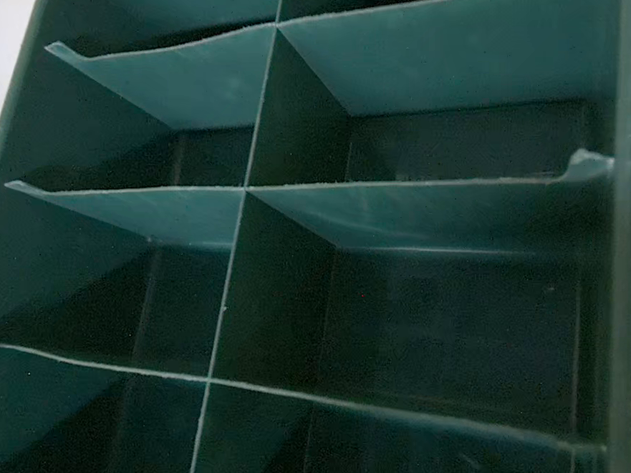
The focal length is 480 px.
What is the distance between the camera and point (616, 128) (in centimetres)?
9.6

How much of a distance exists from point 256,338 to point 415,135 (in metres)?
0.104

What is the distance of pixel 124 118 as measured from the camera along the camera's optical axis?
253 millimetres

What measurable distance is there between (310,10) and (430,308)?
120 mm

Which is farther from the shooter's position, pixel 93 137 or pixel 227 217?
pixel 93 137

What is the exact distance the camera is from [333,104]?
8.18 inches

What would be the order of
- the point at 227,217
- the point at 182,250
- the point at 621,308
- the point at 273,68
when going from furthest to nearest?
the point at 182,250, the point at 227,217, the point at 273,68, the point at 621,308

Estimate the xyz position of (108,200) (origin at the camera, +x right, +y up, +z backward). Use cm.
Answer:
(-7.9, 1.3, -20.7)

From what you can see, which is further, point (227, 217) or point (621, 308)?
point (227, 217)

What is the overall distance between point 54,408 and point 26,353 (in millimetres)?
27

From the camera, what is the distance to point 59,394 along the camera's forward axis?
0.746ft

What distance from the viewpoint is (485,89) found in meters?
0.181

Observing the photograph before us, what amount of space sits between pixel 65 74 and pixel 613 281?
0.232m

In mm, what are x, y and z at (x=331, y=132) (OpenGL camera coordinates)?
(9, 41, -207)

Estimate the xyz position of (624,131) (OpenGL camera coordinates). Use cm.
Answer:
(6.5, 2.1, -9.4)

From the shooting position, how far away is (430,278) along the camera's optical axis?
189mm

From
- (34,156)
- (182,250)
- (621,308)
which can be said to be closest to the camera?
(621,308)

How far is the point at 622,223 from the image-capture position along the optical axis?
0.296ft

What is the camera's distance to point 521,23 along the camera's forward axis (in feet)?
0.484

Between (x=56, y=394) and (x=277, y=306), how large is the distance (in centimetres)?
11.4

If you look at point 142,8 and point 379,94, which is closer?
point 379,94

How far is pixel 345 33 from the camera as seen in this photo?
0.171 meters

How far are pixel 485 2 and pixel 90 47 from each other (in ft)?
0.596
